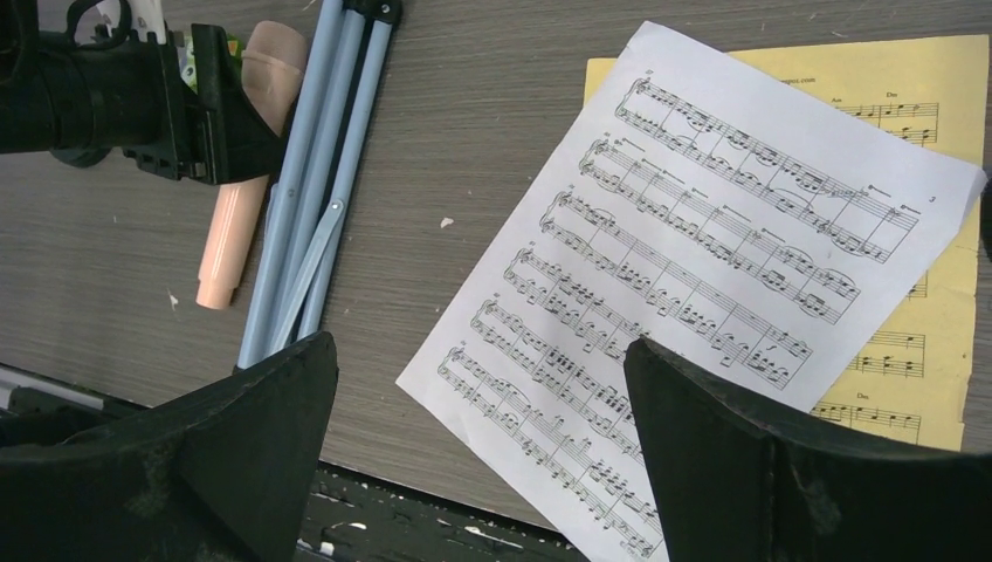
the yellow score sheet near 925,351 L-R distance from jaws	Right 9.0 inches.
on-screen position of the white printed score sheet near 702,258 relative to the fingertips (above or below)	Above.
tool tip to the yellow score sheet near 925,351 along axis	2.3 inches.
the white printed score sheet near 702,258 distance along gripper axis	4.9 inches.
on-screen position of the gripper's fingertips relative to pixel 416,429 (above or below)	Above.
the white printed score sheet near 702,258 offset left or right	Right 5.1 inches.
